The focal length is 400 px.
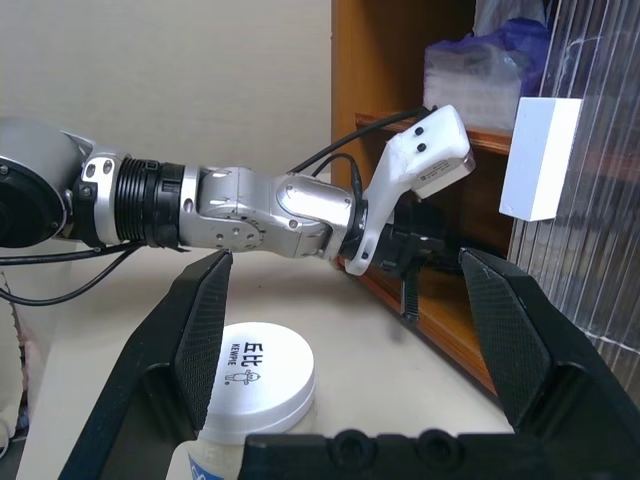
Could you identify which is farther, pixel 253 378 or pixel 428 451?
pixel 253 378

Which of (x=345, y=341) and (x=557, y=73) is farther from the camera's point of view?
(x=345, y=341)

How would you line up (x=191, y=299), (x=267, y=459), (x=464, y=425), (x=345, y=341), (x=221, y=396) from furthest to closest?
(x=345, y=341) > (x=464, y=425) > (x=221, y=396) > (x=191, y=299) > (x=267, y=459)

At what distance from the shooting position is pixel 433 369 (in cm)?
29.4

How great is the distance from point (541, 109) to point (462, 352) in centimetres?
17.0

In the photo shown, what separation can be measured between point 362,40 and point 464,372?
0.287 meters

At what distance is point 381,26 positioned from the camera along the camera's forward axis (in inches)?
13.62

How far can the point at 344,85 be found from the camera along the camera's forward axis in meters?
0.353

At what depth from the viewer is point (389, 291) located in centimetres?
34.8

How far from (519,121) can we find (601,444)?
162 millimetres

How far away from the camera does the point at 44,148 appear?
23.0cm

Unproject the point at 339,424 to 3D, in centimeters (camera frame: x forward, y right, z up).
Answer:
(25.3, 1.8, -12.1)

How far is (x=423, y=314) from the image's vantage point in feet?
1.029

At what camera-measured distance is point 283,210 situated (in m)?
0.263

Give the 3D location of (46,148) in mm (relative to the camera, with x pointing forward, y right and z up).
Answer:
(231, -157, 53)

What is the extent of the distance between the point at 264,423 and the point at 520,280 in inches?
4.12

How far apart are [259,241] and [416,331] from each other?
0.158 metres

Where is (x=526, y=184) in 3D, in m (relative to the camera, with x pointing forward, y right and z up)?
(0.188, 0.103, 0.026)

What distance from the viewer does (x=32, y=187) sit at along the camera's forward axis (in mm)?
219

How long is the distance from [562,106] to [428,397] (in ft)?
0.654

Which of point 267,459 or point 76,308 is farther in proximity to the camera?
point 76,308

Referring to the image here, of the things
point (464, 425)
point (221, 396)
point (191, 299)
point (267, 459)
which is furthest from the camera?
point (464, 425)

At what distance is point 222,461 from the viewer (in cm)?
14.8
